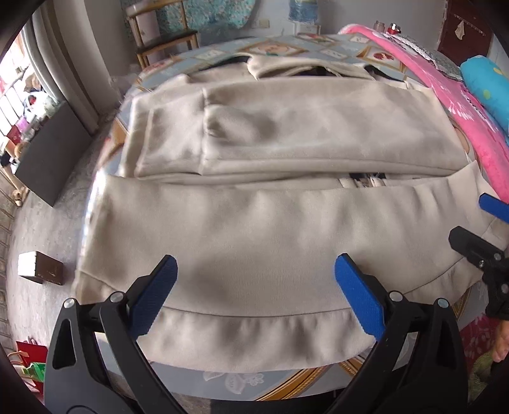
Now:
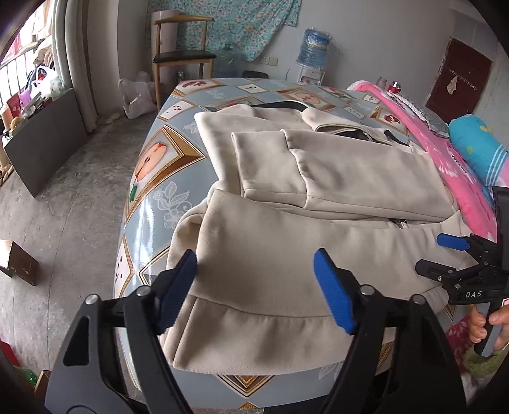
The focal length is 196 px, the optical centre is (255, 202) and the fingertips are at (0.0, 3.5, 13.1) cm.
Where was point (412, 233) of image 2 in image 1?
[387, 194]
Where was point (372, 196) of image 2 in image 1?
[314, 144]
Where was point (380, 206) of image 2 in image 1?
[323, 156]
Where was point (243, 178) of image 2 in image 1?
[143, 155]
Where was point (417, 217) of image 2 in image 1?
[401, 169]
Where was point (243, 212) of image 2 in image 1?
[124, 194]
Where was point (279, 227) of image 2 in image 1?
[157, 205]
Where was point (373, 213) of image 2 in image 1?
[310, 168]
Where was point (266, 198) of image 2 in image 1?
[156, 171]
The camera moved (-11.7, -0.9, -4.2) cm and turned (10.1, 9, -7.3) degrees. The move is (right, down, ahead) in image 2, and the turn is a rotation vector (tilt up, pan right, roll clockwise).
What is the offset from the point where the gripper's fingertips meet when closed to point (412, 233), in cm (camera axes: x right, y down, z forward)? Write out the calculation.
Same point in image 1: (387, 194)
Lens distortion: too large to triangulate
Depth ≈ 19.0 cm
Right of the camera ≈ 20.2 cm
Down from the camera ≈ 3.9 cm
Offset = (right, down, depth) - fingertips = (20.2, 3.9, 19.0) - (0.0, 3.5, 13.1) = (20.2, 0.4, 5.9) cm
Between the fingers? no
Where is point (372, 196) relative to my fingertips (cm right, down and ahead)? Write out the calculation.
Same point in image 1: (314, 144)
Lens distortion: too large to triangulate
Depth ≈ 21.4 cm
Right of the camera ≈ 14.6 cm
Down from the camera ≈ -0.8 cm
Offset = (right, down, depth) - fingertips = (14.6, -0.8, 21.4) - (0.0, 3.5, 13.1) = (14.6, -4.3, 8.3) cm
Between the fingers? no
